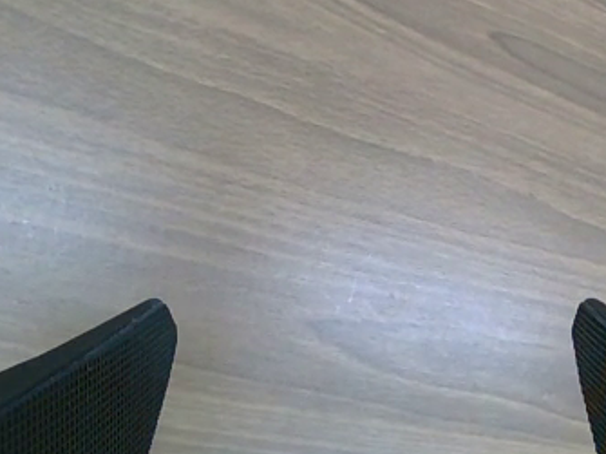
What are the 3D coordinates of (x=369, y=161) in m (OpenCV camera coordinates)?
(0.028, -0.027, 0.295)

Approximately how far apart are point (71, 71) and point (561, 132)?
0.705 feet

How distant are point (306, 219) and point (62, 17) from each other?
0.11 metres

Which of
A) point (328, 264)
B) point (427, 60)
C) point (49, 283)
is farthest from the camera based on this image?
point (427, 60)

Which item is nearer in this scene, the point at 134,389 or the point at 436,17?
the point at 134,389

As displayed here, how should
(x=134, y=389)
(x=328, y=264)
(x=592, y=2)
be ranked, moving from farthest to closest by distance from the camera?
(x=592, y=2), (x=328, y=264), (x=134, y=389)

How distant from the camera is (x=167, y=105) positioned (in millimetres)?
273

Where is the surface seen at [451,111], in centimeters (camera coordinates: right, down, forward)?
(6.6, -5.1, 30.9)

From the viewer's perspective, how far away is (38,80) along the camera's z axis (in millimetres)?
260

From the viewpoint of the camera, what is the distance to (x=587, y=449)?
12.40 inches

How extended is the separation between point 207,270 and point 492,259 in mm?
125

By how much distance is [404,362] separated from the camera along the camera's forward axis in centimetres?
29.1

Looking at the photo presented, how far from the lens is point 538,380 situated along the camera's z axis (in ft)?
1.02

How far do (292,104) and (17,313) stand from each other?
126 millimetres

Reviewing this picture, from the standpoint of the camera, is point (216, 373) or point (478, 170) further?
point (478, 170)

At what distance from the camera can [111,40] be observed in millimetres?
269

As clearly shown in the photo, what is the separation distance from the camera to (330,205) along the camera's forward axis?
11.35 inches

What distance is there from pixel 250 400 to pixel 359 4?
168 millimetres

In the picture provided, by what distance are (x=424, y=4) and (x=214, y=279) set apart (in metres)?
0.15

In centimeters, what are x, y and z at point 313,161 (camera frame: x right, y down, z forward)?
(0.5, -2.6, 28.8)

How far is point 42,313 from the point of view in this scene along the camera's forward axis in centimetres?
25.4

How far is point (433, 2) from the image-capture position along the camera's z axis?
31.2 cm

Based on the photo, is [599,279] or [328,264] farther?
[599,279]
